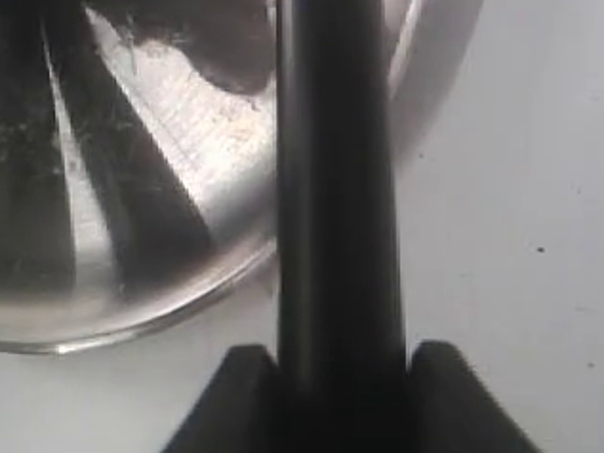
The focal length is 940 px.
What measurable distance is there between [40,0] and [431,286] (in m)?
0.15

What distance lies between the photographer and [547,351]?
24.0 centimetres

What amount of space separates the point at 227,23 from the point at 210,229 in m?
0.06

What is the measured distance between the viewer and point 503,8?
9.31 inches

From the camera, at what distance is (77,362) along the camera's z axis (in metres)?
0.30

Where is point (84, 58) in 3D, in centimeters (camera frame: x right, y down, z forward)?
(-6.5, -5.1, 28.3)

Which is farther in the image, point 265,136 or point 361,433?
point 265,136

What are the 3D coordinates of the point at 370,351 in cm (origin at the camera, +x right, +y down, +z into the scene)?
(0.8, 1.4, 10.7)

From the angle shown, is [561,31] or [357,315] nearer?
[357,315]

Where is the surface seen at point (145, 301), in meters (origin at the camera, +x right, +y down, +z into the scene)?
(-0.046, 0.022, 0.279)

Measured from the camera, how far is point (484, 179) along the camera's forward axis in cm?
24.2

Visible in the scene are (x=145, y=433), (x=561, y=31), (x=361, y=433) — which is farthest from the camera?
(x=145, y=433)

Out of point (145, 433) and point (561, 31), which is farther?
point (145, 433)

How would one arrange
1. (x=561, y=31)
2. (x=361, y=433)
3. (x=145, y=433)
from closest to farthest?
(x=361, y=433) < (x=561, y=31) < (x=145, y=433)

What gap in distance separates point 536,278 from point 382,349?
14.1 centimetres

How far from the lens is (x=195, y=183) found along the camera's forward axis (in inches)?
10.63

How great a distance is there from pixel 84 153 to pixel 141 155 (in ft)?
0.07

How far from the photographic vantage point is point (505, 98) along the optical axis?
0.24 meters

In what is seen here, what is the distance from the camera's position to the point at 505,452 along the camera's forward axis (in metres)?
0.09

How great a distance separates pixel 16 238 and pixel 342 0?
0.20 meters

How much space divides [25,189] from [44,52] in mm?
43

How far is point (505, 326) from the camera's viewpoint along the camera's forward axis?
243mm

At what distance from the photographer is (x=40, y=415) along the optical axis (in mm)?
303
